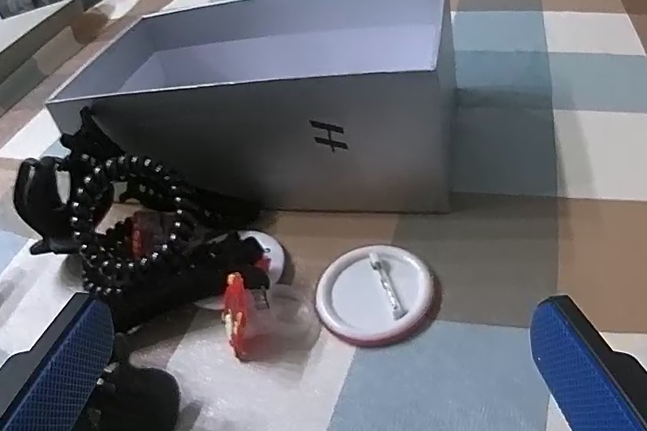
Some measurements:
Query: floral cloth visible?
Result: Nope
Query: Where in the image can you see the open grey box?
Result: (278, 109)
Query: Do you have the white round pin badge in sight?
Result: Yep
